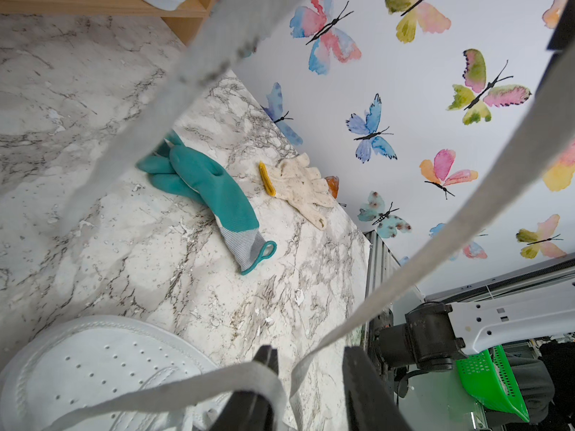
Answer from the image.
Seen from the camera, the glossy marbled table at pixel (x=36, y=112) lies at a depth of 0.25 m.
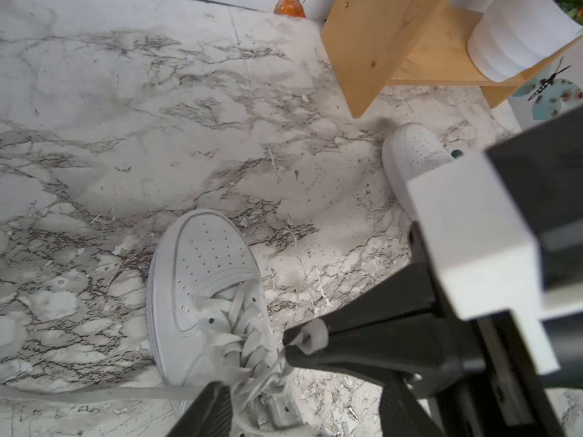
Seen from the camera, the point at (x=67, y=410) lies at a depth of 0.23 m.
